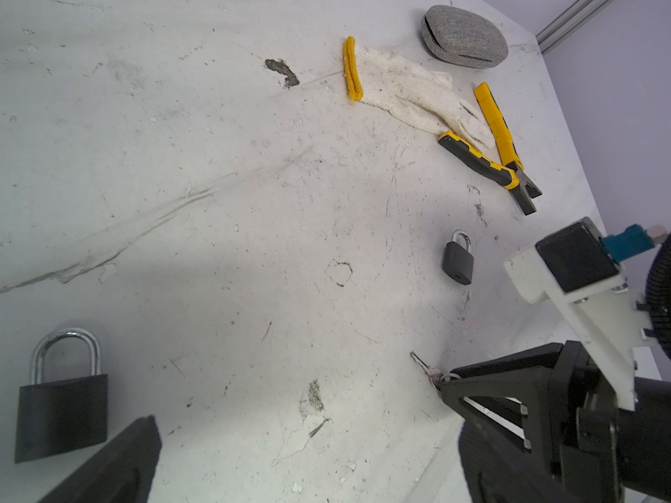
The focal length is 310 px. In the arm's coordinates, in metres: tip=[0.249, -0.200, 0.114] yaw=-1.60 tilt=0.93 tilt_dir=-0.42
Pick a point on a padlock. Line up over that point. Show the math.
Padlock: at (61, 408)
Spot straight below the gripper: (230, 418)
Offset right in the image ≈ -0.076 m
Offset up in the image ≈ 0.008 m
Image right, in the arm's axes = (cos(yaw), sin(yaw)) = (cos(-1.60), sin(-1.60)) = (-0.029, -1.000)
Image up, in the arm's axes = (-sin(yaw), cos(yaw)) = (1.000, -0.029)
Move = offset right × image right + offset up × image up = -0.076 × (-0.029, -1.000) + 0.008 × (1.000, -0.029) = (0.010, 0.076) m
New position = tip + move = (0.249, -0.200) + (0.010, 0.076) = (0.259, -0.124) m
Length of the move = √(0.010² + 0.076²) = 0.077 m
Lined up before moving (within 0.02 m)? 0.077 ≥ 0.02, so no
